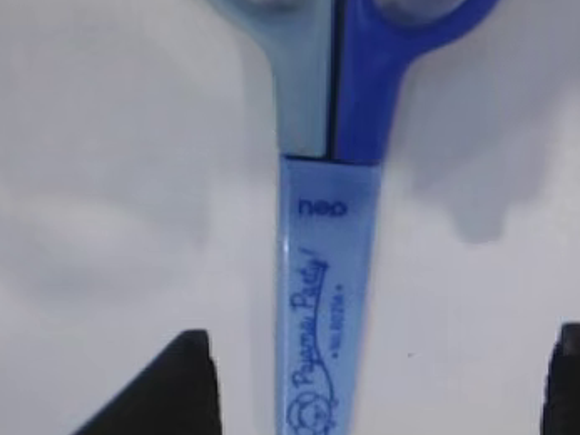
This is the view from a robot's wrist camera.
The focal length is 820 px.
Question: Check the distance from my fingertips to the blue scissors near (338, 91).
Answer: 0.045 metres away.

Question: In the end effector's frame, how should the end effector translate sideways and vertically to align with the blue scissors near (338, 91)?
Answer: Move 0.006 metres left and 0.028 metres up.

